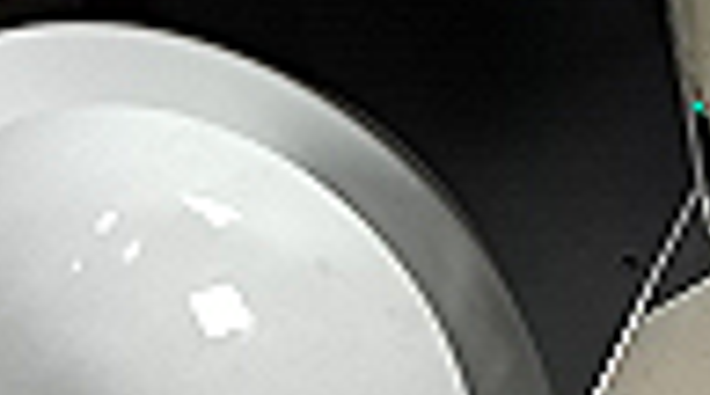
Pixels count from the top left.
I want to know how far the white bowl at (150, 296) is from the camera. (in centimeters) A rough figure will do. approximately 18 cm
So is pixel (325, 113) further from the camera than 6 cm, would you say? yes
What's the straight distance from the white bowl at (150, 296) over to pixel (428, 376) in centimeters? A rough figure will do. approximately 8 cm
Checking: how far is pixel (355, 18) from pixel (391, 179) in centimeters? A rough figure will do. approximately 31 cm
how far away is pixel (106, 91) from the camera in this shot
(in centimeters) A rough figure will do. approximately 15 cm
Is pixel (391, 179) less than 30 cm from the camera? yes
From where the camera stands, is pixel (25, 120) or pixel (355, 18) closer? pixel (25, 120)
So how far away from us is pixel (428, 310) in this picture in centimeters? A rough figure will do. approximately 14 cm
